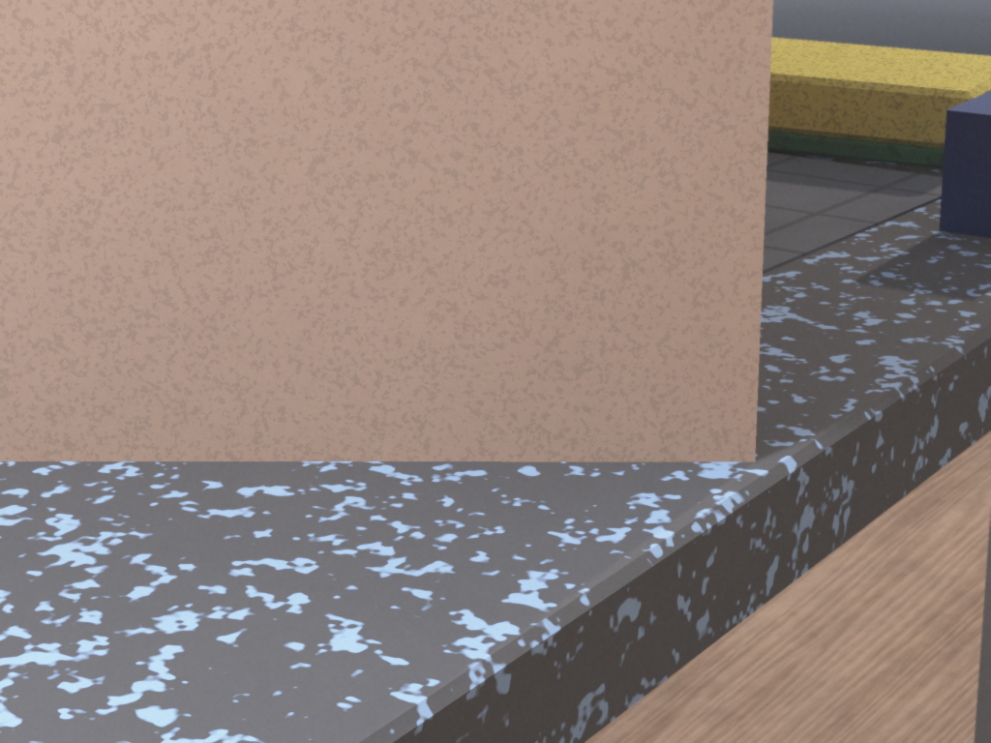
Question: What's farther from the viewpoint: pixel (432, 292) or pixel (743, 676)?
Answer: pixel (743, 676)

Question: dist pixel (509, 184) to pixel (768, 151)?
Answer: 31.7cm

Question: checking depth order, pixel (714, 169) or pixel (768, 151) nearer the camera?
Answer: pixel (714, 169)

